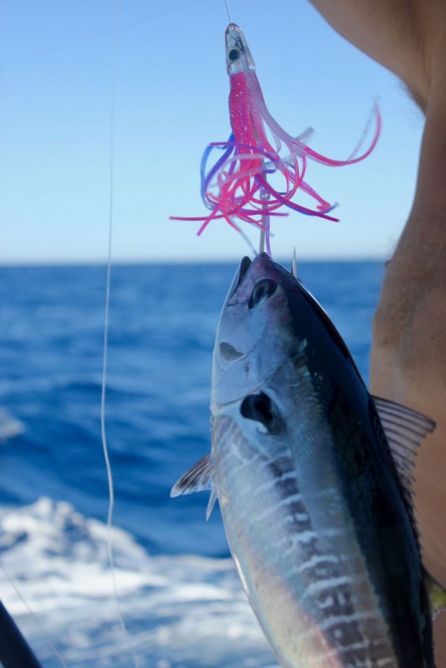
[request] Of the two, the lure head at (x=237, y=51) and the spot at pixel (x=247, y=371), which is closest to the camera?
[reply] The nearer one is the spot at pixel (x=247, y=371).
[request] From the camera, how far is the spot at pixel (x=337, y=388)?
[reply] The depth is 667 mm.
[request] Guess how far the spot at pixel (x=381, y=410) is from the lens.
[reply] The camera is 693 mm from the spot at pixel (x=381, y=410).
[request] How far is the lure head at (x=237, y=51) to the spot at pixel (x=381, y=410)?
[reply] Around 330 mm, point to point.
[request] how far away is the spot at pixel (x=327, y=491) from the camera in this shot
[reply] It's about 645 mm away.
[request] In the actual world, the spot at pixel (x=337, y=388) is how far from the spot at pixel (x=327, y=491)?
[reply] Around 71 mm, point to point.
